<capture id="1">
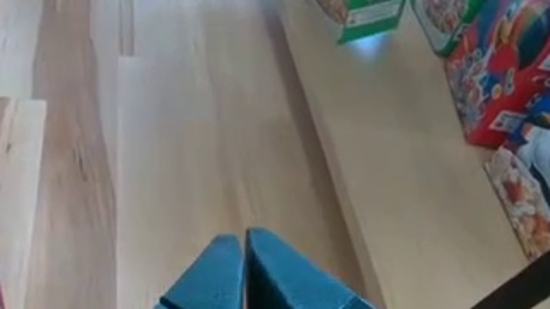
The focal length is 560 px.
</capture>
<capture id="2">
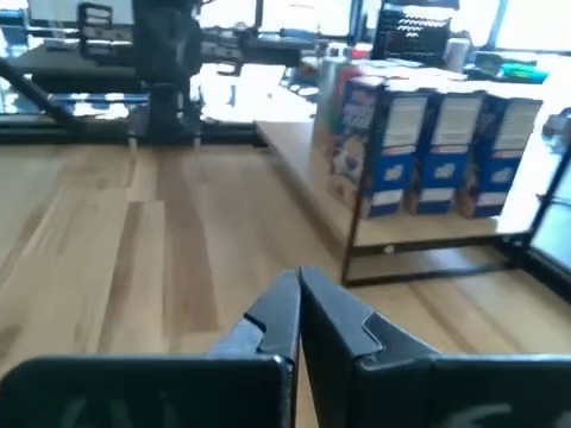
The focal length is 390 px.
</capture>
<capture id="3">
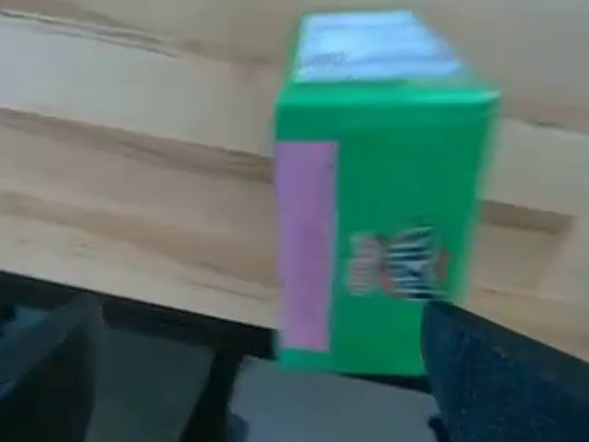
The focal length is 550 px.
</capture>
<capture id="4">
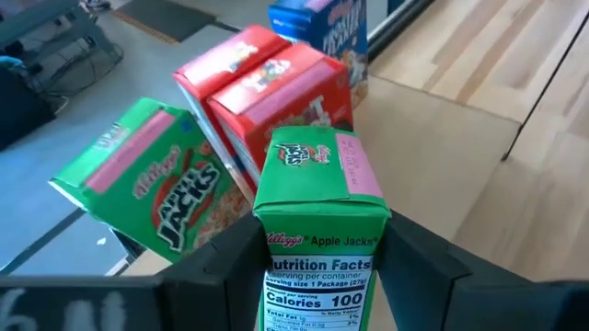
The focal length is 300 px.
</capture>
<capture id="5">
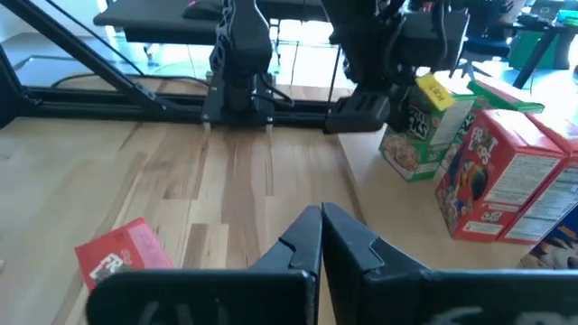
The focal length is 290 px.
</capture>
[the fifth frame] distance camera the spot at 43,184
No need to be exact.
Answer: 0.37 m
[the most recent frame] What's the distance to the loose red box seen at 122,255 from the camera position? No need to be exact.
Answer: 0.18 m
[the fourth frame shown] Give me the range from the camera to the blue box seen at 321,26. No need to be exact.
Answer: 0.22 m
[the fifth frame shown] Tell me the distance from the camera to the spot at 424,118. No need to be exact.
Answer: 0.33 m
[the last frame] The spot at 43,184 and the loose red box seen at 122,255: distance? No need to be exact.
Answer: 0.29 m
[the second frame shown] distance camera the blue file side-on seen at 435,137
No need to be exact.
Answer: 0.36 m
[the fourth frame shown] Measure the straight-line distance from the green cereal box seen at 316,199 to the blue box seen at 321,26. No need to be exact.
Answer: 0.17 m
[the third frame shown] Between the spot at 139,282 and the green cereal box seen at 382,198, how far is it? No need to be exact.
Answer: 0.20 m
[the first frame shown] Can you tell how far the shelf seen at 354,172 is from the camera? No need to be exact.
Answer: 0.31 m
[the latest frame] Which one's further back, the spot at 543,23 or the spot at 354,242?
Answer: the spot at 543,23
